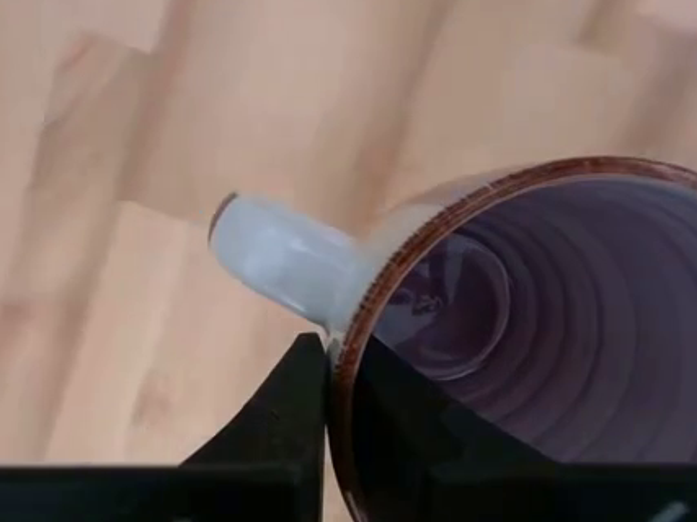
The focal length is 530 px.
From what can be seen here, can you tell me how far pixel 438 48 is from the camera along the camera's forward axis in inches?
11.17

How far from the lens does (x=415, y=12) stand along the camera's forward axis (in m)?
0.279

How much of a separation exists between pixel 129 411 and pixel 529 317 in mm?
239

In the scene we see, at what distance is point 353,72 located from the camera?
281 millimetres

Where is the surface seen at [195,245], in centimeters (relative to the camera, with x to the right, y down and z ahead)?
(-8.5, -0.9, 28.7)

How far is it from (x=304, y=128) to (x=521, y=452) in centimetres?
24.2

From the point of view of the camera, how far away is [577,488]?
0.037 meters

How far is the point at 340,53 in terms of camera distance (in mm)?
278

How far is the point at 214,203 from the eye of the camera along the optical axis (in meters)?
0.284

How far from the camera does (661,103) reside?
304mm

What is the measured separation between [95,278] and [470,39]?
240mm

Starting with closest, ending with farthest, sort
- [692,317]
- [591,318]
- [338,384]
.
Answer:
1. [338,384]
2. [692,317]
3. [591,318]

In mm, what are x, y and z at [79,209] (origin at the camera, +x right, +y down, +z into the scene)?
(-147, -28, 275)

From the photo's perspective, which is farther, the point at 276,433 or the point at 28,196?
the point at 28,196

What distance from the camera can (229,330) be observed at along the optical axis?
0.299 metres

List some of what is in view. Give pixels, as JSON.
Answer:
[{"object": "handle", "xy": [279, 260]}]

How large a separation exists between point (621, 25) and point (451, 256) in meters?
0.203

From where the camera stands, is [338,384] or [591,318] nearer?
[338,384]
